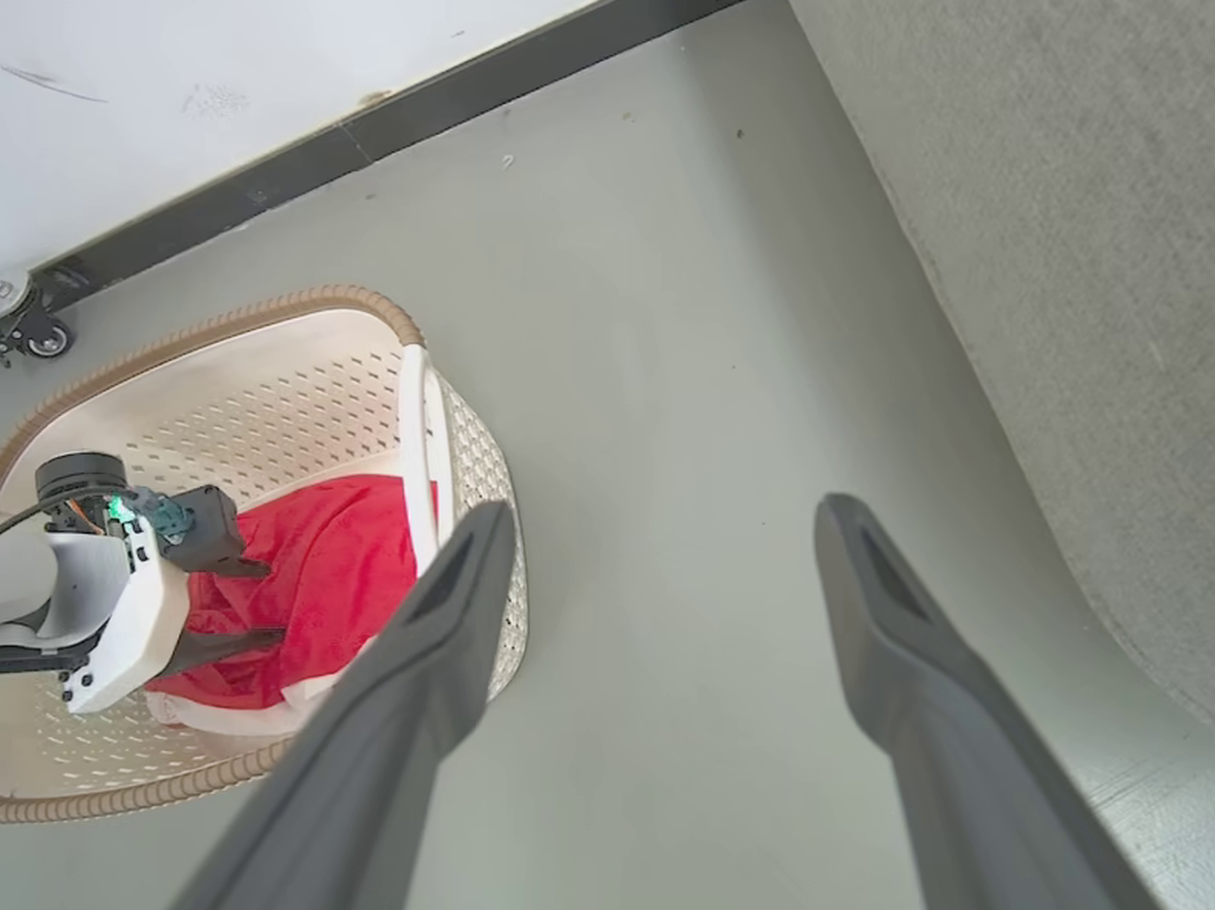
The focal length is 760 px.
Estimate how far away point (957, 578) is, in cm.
40.0
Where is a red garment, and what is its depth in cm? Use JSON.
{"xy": [326, 534], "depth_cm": 48.6}
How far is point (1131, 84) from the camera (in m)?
0.158
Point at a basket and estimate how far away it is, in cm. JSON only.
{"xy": [293, 393], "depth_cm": 44.3}
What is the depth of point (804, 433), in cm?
45.2
